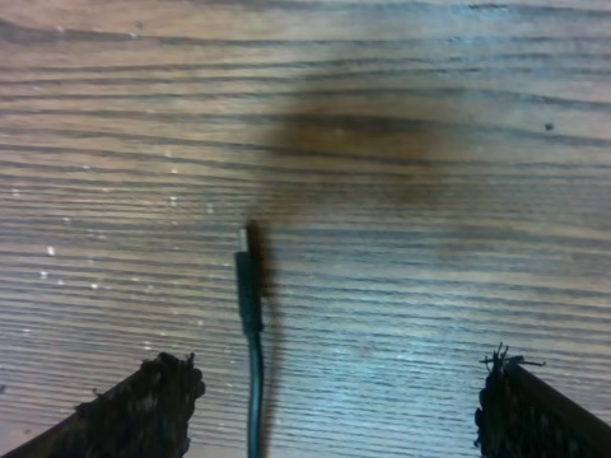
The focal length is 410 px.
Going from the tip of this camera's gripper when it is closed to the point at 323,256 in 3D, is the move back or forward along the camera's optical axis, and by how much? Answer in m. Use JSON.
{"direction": "forward", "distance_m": 0.041}

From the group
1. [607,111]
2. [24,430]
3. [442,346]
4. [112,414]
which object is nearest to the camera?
[112,414]

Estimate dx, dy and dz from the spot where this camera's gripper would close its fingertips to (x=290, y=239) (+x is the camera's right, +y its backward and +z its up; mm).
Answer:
(-13, -42, 31)

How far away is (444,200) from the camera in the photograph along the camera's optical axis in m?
0.122

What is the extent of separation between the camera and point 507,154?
0.378ft

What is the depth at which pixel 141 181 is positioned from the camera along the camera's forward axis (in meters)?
0.143

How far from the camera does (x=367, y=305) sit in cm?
13.7

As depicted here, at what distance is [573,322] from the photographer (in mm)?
123

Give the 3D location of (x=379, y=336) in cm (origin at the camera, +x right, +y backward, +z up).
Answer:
(2.5, -13.9, -3.7)

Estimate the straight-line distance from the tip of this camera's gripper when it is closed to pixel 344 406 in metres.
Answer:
0.063

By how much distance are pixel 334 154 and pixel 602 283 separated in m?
0.092

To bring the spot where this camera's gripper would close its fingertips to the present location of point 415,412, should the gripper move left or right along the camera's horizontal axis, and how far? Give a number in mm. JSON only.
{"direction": "right", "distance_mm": 31}

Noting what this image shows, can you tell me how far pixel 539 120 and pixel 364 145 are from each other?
0.164ft

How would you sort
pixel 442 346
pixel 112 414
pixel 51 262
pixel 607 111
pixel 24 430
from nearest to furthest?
pixel 112 414
pixel 607 111
pixel 442 346
pixel 51 262
pixel 24 430

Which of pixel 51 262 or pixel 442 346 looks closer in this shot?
pixel 442 346

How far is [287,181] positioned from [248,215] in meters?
0.018

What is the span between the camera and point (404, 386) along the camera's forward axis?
0.466ft

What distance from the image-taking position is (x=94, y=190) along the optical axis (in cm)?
14.7

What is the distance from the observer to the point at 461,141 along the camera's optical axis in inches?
4.61

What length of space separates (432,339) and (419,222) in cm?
4.1

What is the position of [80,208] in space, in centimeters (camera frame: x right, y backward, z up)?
(-7.8, -15.0, 0.7)

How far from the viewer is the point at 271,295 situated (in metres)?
0.144

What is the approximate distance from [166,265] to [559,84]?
136 mm

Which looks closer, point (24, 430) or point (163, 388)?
point (163, 388)

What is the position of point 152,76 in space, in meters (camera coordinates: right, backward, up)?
(-0.047, -0.132, 0.047)

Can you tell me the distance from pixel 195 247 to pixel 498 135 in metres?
0.103

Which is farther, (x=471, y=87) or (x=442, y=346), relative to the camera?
(x=442, y=346)
